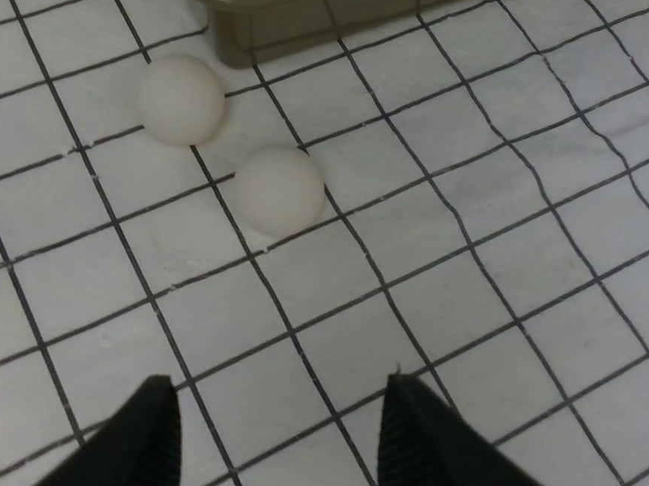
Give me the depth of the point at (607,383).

0.313 m

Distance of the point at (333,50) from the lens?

0.354 m

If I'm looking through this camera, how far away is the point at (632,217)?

0.349 m

